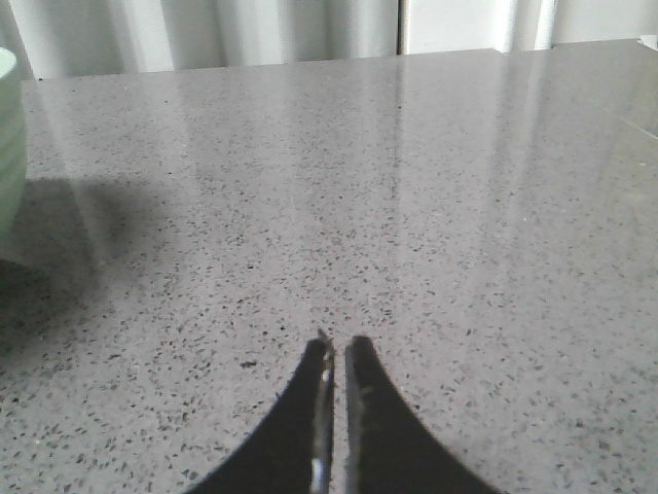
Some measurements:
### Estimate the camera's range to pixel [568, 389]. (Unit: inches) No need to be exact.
7 inches.

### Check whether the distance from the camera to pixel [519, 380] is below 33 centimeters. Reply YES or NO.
YES.

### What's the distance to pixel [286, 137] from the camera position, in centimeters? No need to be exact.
41 centimeters.

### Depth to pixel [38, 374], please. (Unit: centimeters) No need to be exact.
20 centimeters.

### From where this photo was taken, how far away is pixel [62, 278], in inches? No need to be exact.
10 inches.

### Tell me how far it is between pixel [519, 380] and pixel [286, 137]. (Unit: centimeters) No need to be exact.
28 centimeters.

